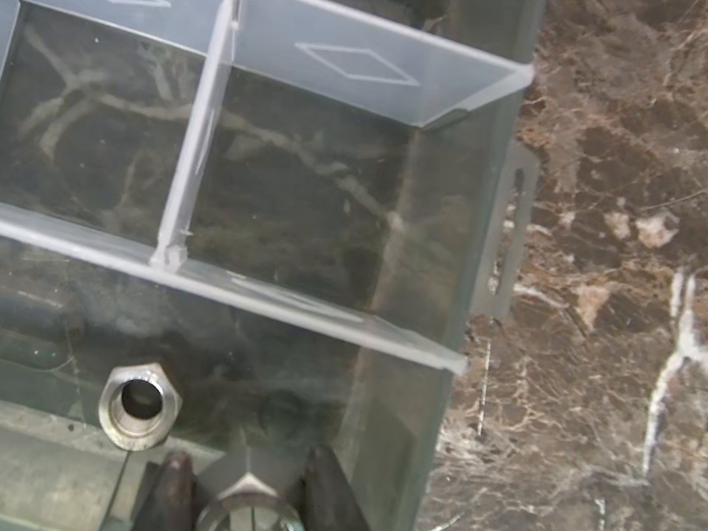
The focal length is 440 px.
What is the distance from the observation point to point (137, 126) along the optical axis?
13.6cm

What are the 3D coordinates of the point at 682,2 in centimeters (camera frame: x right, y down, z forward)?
(12.1, -9.5, 19.3)

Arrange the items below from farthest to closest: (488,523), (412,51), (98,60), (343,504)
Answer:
(488,523)
(98,60)
(412,51)
(343,504)

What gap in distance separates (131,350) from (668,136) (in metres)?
0.21

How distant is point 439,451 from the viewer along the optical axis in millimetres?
175

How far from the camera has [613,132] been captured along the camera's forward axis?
0.19 m

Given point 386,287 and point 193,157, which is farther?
point 386,287

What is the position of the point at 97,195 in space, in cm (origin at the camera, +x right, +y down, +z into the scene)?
(-8.6, -2.2, 13.4)

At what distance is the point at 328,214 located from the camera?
15.7 centimetres

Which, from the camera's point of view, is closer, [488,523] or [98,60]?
[98,60]

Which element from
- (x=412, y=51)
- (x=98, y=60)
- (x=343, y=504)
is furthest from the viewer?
(x=98, y=60)

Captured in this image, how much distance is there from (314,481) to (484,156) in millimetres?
84

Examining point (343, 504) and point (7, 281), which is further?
point (7, 281)

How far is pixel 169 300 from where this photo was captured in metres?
0.14

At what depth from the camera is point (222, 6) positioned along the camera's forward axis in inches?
3.46

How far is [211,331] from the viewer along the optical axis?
5.82 inches

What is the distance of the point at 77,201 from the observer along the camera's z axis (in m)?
0.13

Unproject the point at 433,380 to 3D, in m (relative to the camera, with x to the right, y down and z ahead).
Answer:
(0.018, 0.026, 0.122)

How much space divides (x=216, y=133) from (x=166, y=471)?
0.330ft

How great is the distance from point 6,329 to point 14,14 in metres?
0.10

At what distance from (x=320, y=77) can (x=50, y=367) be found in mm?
125

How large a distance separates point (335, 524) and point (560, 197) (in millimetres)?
146

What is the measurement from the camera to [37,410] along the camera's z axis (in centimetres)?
13.2
